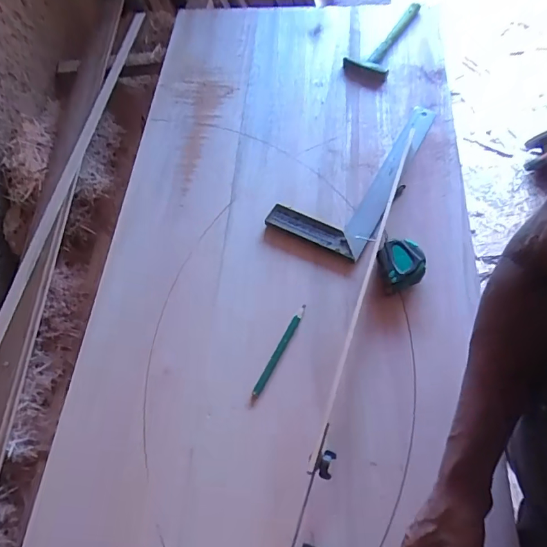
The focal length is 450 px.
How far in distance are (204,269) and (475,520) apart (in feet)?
1.495

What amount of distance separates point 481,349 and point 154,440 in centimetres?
40.4

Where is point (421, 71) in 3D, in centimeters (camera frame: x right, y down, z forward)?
(29.1, -39.5, 87.7)

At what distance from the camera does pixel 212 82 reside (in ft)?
2.843

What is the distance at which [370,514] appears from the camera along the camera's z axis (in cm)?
55.8

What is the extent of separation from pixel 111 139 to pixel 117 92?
126mm

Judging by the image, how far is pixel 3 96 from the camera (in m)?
0.806

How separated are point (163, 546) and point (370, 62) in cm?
86.0

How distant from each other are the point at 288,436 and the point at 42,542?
1.020 ft

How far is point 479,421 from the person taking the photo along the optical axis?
1.398ft

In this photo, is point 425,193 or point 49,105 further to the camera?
point 49,105

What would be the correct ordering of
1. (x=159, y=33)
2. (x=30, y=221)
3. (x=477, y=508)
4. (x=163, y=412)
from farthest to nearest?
(x=159, y=33)
(x=30, y=221)
(x=163, y=412)
(x=477, y=508)

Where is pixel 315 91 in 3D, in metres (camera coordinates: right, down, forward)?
(0.081, -0.355, 0.874)

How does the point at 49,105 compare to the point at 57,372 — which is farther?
the point at 49,105

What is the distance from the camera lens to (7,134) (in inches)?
31.94

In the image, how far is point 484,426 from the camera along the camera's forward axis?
425mm

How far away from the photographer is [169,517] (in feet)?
1.755

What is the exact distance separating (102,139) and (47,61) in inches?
8.04

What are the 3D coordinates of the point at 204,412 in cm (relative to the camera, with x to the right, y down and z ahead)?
(-9.2, 18.5, 59.3)

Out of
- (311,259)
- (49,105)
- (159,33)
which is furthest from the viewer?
(159,33)

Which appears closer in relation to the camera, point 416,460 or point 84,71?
point 416,460

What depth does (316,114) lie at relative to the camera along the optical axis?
830mm

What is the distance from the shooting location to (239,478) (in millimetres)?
561
